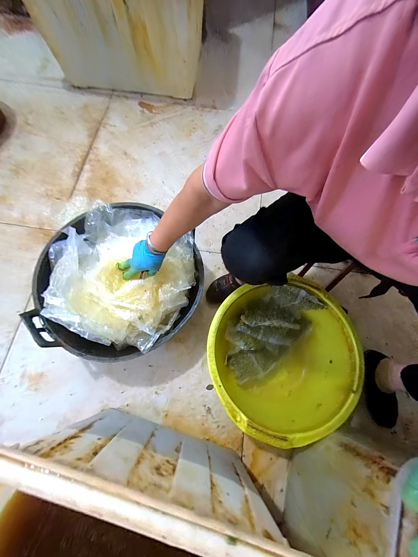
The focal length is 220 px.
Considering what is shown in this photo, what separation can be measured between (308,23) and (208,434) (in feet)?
2.773

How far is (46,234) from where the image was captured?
0.826 metres

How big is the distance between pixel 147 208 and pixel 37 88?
976mm

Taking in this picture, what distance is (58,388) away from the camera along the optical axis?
68.7 centimetres

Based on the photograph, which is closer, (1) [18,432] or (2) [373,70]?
(2) [373,70]

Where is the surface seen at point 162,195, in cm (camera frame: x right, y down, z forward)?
(-19.7, -34.9, 91.0)

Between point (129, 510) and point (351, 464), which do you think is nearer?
point (129, 510)

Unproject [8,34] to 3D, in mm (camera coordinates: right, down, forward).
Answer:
(-1072, -1308, 1156)

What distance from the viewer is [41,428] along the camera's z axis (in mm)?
647

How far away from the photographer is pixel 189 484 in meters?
0.360

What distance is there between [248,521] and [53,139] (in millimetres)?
1422

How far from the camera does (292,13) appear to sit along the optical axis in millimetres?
1571

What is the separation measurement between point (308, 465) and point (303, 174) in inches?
24.25

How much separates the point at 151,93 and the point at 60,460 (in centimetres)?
139.1

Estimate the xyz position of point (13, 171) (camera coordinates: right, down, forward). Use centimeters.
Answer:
(-80.8, -44.2, 89.4)

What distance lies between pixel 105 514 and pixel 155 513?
0.058 metres

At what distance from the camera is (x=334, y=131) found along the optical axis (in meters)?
0.191

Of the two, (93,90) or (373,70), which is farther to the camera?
(93,90)

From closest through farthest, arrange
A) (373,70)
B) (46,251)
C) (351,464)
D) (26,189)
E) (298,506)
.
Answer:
(373,70) → (351,464) → (298,506) → (46,251) → (26,189)

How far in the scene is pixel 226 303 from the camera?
1.965ft

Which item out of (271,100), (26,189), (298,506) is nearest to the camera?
(271,100)

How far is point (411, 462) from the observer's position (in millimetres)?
281

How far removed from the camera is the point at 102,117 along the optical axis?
1.025m
